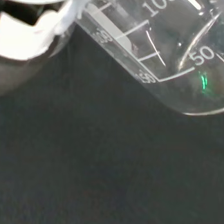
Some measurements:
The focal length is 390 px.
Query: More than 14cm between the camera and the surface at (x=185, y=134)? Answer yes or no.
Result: Yes
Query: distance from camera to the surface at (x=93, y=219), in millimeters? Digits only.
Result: 260
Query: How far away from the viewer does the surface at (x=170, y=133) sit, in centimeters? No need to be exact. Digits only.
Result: 28
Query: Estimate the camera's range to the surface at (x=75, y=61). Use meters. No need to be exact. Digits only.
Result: 0.26
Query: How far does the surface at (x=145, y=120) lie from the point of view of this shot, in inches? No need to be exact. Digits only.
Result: 11
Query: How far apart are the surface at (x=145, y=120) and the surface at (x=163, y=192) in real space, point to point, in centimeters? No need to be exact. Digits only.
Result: 5
